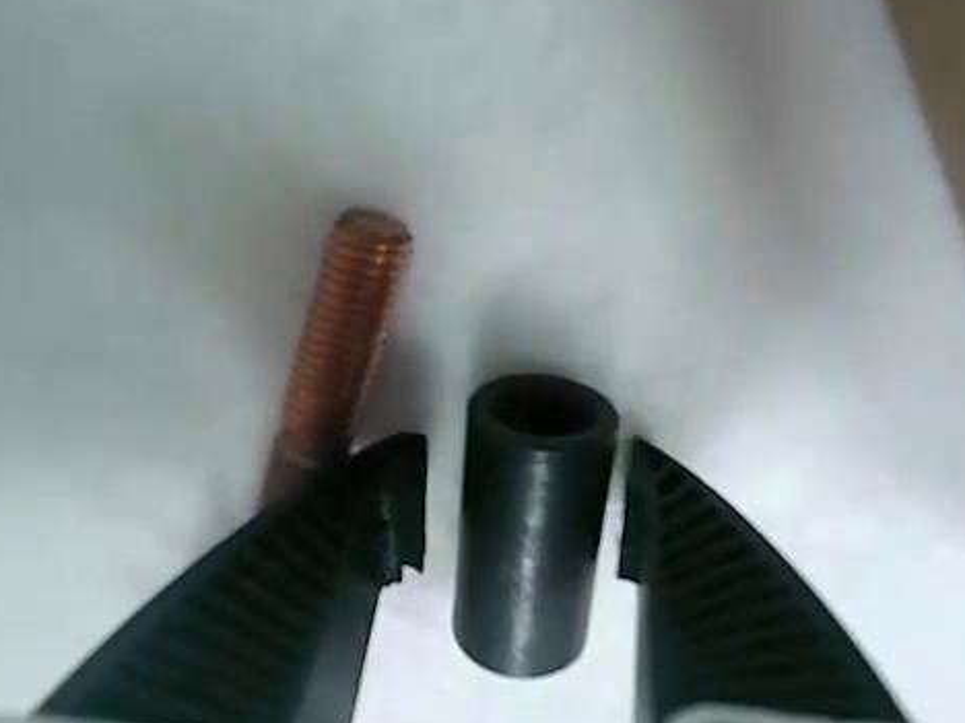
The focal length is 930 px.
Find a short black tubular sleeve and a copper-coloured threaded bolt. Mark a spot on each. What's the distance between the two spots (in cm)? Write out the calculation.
Short black tubular sleeve: pixel (533, 534), depth ≈ 12.0 cm
Copper-coloured threaded bolt: pixel (345, 326), depth ≈ 11.3 cm
Offset in the image plane ≈ 3.5 cm
Depth offset = 12.0 − 11.3 = 0.7 cm
Straight-line distance = √(offset in the image plane² + depth offset²) = √(3.5² + 0.7²) = 3.6 cm
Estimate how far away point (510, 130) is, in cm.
11.0
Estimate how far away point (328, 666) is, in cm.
9.8
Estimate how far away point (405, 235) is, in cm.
11.1
